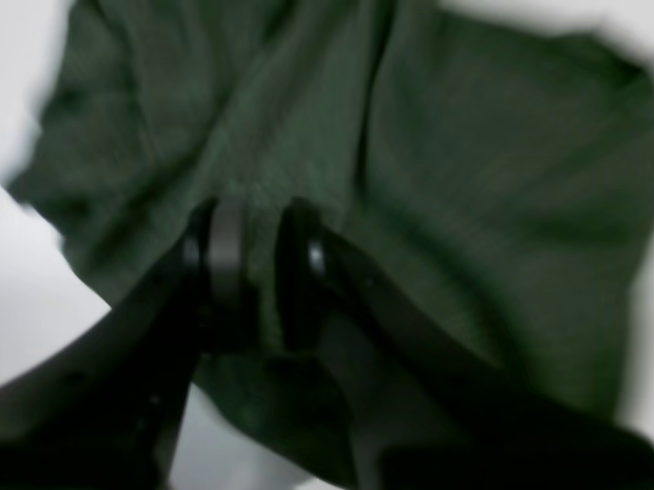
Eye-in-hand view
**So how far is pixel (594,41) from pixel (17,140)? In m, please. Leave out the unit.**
0.238

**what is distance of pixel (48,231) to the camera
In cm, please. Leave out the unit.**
13.3

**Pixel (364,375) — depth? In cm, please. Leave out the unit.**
7.6

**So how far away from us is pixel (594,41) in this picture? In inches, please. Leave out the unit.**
6.6

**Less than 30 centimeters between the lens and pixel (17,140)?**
Yep.

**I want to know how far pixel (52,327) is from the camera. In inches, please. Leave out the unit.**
5.2

